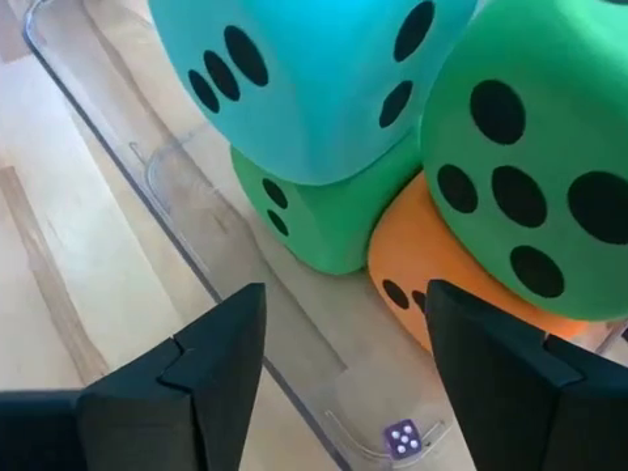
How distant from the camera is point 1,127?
28.3 cm

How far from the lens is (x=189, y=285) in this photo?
0.231m

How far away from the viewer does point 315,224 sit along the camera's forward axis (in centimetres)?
18.0

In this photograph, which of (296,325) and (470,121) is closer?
(470,121)

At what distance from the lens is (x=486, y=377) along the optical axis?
0.269ft

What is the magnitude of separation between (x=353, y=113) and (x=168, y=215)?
164mm

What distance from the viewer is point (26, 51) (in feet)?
1.041

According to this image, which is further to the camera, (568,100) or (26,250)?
(26,250)

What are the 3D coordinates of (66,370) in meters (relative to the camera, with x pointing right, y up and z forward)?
(-0.122, -0.067, 0.209)

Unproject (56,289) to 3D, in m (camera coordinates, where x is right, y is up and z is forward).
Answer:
(-0.139, -0.029, 0.229)

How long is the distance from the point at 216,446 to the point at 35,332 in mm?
196

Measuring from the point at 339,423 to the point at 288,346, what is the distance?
44 millimetres

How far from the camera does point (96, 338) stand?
0.712 ft

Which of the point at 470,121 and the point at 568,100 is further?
the point at 470,121

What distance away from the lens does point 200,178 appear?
265 millimetres

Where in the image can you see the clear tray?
(148,172)

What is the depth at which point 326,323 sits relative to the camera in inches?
8.75

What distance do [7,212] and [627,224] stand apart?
0.297 meters
